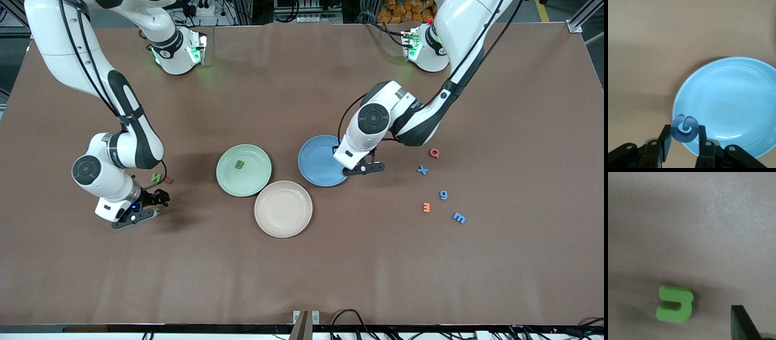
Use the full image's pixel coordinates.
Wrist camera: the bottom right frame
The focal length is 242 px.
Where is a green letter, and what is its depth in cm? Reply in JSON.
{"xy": [687, 307], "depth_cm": 16.8}
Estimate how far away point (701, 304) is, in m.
0.175
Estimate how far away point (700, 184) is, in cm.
16.8
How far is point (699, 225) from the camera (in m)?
0.170
